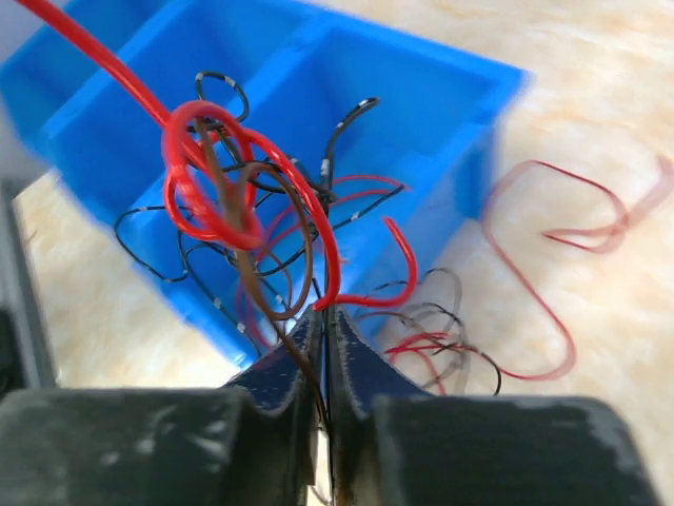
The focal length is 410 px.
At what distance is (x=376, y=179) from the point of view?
1.166 feet

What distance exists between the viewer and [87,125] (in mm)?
348

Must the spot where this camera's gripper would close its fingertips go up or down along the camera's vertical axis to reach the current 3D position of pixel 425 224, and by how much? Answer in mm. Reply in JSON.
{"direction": "up", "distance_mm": 40}

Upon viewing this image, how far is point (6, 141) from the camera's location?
510 millimetres

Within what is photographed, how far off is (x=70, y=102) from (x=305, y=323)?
13.60 inches

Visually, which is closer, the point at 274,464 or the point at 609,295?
the point at 274,464

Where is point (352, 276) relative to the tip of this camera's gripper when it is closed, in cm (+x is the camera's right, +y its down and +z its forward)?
(1.1, -1.0, 5.7)

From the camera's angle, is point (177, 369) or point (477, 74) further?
point (177, 369)

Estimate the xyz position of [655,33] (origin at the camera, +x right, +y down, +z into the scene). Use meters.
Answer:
(0.263, -0.184, 0.338)

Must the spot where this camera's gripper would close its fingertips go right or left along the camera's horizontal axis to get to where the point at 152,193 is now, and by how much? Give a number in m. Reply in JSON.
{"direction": "left", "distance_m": 0.118}

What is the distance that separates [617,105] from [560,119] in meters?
0.042

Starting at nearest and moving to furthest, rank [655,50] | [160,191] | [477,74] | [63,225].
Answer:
[477,74] → [160,191] → [655,50] → [63,225]

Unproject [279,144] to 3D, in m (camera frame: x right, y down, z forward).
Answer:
(-0.043, -0.084, 0.313)

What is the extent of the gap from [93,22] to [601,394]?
1.889ft

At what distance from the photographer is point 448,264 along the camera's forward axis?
311 millimetres

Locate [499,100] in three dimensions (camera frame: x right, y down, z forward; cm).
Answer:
(8.8, -8.4, 22.2)

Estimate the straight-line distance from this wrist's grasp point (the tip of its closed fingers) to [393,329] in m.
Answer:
0.164

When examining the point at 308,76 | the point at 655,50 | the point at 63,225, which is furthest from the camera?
the point at 63,225

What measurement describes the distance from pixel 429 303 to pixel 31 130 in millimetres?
462

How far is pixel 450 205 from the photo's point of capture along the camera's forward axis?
27.1 cm

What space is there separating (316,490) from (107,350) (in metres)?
0.230

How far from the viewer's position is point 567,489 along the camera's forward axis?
0.029m

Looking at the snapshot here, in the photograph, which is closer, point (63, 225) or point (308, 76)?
point (308, 76)

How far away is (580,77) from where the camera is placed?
34.2 centimetres

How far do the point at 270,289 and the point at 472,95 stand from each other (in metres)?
0.200

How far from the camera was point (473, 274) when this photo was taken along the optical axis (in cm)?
30.2

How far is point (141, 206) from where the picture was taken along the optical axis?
0.269 m
